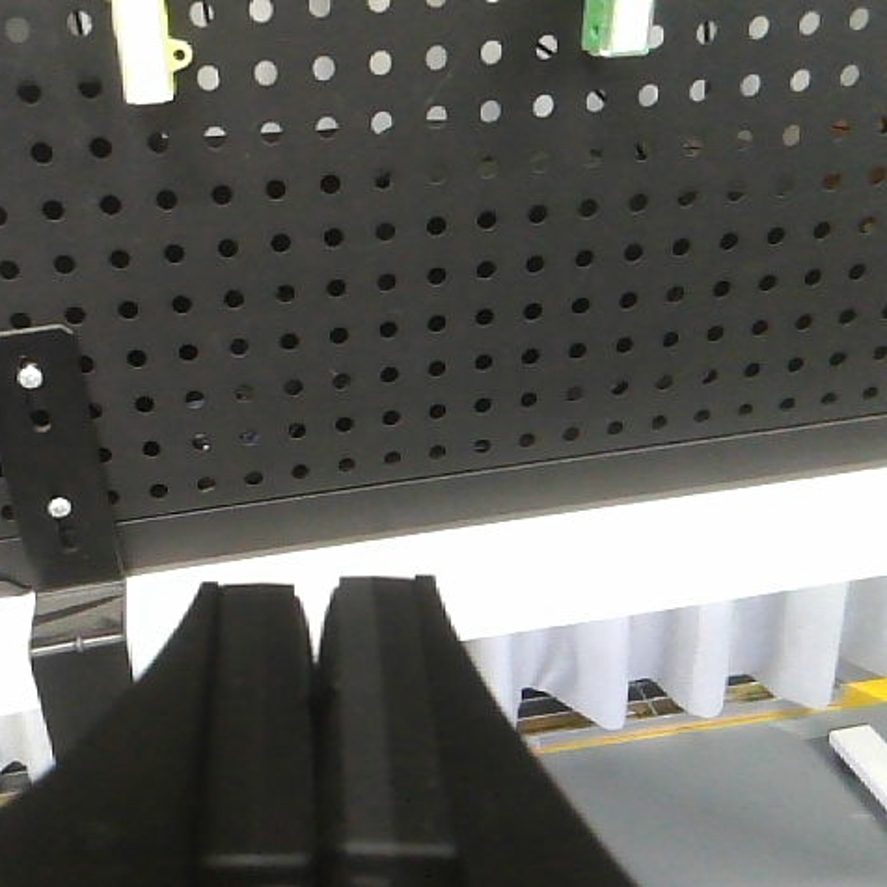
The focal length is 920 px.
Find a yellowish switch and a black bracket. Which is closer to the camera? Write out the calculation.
Yellowish switch: pixel (144, 47), depth ≈ 23.1 cm
Black bracket: pixel (51, 466), depth ≈ 29.5 cm
Depths: 23.1 < 29.5
Closer: yellowish switch
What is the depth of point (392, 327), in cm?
29.9
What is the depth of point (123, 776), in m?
0.074
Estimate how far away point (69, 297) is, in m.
0.276
